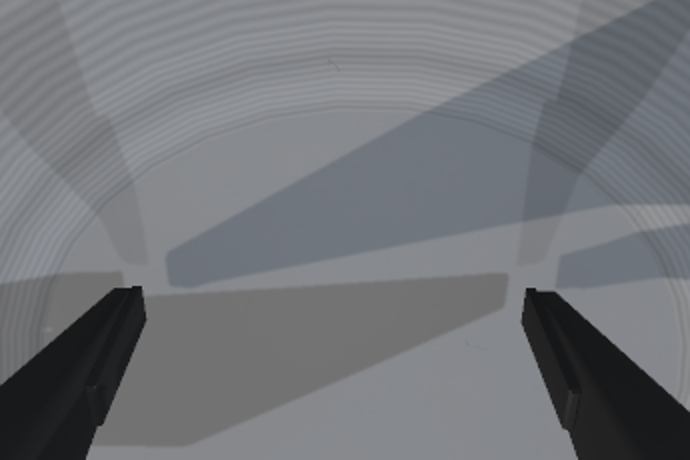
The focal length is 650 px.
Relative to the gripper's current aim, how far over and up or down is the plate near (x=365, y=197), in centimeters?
0.5cm to the right / 1.7cm up
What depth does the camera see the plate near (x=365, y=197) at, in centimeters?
10.9cm
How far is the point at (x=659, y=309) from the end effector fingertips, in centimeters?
5.9cm
